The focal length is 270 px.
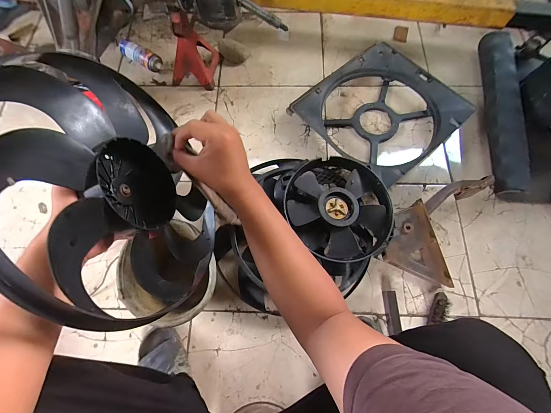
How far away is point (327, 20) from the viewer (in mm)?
1070

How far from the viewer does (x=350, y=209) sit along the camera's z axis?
748mm

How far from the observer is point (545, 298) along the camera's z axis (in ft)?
2.338

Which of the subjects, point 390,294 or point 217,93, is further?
point 217,93

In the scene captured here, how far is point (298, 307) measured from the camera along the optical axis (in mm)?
408

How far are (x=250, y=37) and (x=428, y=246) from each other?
3.189 feet

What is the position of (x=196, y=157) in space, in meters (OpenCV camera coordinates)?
(-0.111, -0.068, 0.384)

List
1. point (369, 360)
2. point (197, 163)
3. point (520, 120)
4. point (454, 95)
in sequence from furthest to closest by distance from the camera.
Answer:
point (454, 95) → point (520, 120) → point (197, 163) → point (369, 360)

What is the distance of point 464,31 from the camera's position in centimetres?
98.6

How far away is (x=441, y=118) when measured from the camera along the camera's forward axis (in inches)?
35.39

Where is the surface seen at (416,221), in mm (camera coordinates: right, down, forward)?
(393, 43, 759)

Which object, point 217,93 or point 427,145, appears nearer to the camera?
point 427,145

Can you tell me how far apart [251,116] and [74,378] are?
0.836 m

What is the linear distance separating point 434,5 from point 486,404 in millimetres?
1095

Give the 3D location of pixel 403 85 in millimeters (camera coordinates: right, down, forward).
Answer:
(458, -433, 976)

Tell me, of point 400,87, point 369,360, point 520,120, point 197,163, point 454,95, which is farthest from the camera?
point 400,87

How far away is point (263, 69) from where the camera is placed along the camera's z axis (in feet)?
3.378

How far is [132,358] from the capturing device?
726 millimetres

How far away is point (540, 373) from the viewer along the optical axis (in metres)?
0.313

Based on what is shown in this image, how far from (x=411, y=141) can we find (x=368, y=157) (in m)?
0.165

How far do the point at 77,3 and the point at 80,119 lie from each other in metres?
0.589

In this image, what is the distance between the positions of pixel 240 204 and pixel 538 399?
0.416m

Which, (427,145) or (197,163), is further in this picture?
(427,145)
